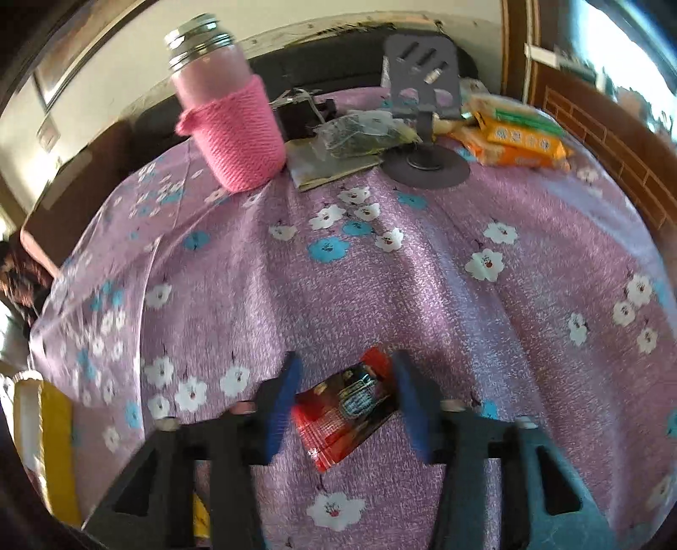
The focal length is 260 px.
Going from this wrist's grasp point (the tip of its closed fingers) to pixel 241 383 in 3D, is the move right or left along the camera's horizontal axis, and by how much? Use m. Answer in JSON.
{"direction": "left", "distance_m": 0.059}

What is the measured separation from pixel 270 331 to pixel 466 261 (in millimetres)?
121

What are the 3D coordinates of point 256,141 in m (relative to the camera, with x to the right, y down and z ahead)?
(-0.078, -0.131, 0.193)

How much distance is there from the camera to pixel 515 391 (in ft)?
0.326

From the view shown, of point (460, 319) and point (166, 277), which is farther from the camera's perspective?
point (166, 277)

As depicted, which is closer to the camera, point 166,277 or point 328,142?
point 166,277

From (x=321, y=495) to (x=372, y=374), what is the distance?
0.216ft

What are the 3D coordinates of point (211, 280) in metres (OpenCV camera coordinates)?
(-0.096, -0.008, 0.171)

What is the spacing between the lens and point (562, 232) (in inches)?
5.45

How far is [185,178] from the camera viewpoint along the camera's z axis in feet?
0.952

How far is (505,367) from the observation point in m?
0.107

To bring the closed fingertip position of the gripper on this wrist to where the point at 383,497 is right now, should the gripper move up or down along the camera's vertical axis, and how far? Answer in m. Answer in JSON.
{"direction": "down", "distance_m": 0.058}

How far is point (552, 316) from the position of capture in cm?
11.6

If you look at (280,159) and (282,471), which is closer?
(282,471)

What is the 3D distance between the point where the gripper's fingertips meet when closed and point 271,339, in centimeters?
4.5

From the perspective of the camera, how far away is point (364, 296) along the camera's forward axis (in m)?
0.144

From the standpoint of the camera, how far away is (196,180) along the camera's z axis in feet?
0.909

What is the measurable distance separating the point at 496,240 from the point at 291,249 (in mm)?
138

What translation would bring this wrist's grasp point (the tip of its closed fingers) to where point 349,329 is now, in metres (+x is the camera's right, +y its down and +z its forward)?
(0.001, -0.016, 0.006)

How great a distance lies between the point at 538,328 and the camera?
115 millimetres

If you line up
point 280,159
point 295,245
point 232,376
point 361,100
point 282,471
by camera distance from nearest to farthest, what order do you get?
point 282,471, point 232,376, point 295,245, point 280,159, point 361,100

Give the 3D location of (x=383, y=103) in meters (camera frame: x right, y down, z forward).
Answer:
(0.047, -0.237, 0.265)

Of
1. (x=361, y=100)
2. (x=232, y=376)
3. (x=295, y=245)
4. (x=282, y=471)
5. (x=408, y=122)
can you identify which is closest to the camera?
(x=282, y=471)

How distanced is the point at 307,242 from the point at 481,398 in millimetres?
140

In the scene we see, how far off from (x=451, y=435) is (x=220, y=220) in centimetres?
23.2

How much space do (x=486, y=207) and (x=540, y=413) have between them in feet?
0.476

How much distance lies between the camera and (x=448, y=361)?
10.9 centimetres
